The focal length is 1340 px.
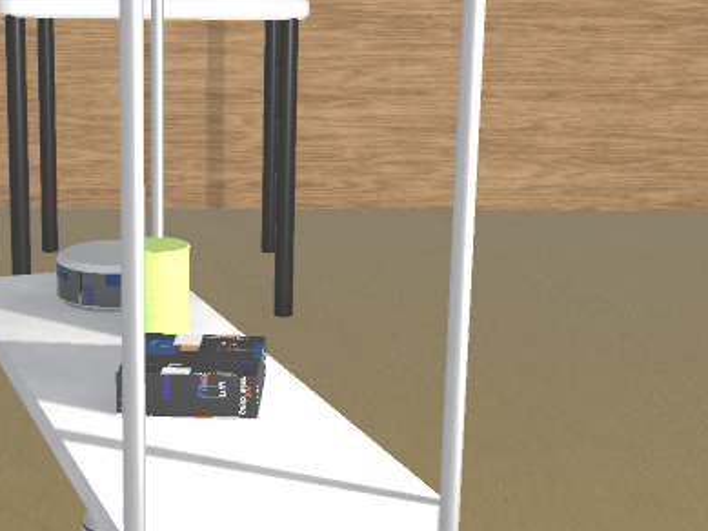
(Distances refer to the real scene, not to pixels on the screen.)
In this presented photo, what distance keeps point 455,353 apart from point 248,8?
1.269 meters

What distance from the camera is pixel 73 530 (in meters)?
1.268

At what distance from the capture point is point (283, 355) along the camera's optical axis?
5.875 feet

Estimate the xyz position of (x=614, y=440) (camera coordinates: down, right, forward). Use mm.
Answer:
(197, 292, 1543)

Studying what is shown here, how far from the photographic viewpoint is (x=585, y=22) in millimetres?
2641

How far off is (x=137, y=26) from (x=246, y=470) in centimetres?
26.1

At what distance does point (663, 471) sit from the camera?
1.464 m

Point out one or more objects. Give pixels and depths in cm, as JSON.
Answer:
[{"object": "box", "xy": [202, 375], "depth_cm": 76.0}]

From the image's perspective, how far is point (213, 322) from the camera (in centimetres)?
94.4

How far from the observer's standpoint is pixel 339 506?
661 mm

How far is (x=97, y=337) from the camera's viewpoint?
0.903 meters

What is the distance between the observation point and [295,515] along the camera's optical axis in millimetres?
649

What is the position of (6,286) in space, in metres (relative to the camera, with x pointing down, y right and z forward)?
(0.016, -0.267, 1.015)

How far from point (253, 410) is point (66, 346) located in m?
0.180
